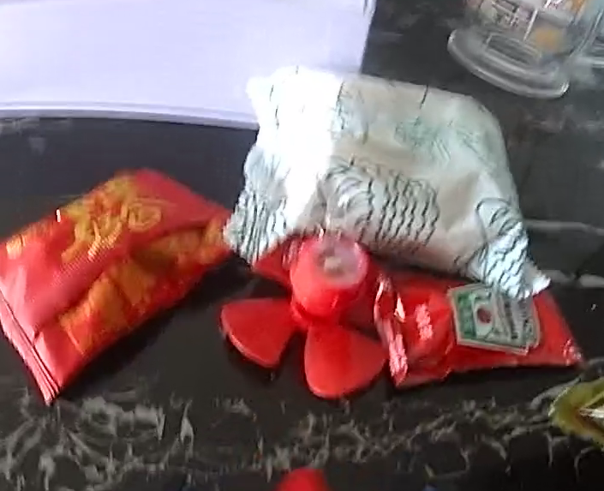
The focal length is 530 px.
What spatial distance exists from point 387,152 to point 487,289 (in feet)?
0.173

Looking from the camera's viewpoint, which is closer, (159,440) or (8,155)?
(159,440)

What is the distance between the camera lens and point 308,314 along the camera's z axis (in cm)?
14.6

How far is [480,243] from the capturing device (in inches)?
5.96

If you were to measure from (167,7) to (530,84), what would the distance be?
8.10 inches

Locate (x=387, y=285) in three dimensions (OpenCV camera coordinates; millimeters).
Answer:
(26, 12, 158)

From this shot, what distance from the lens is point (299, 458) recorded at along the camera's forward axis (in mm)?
129

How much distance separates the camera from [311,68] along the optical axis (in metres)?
0.199

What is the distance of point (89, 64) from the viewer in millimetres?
204

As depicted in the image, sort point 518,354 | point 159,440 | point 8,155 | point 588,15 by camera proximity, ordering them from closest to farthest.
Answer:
point 159,440 < point 518,354 < point 8,155 < point 588,15

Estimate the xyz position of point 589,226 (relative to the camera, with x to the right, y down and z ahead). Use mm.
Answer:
(125, -13, 207)

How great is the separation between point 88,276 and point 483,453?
12.2 centimetres

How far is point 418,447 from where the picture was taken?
0.439 feet

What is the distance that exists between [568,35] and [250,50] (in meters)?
0.172

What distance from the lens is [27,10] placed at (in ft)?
0.600

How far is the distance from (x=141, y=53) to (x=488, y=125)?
136mm

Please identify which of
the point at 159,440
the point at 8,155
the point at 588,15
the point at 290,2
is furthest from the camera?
the point at 588,15

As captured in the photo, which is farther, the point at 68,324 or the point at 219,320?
the point at 219,320

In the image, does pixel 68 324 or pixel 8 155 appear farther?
pixel 8 155

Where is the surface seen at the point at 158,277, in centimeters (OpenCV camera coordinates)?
(-4.1, 0.8, 14.9)

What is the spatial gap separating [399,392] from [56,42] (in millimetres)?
192

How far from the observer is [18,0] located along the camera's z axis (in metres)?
0.180

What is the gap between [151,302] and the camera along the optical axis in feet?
0.483
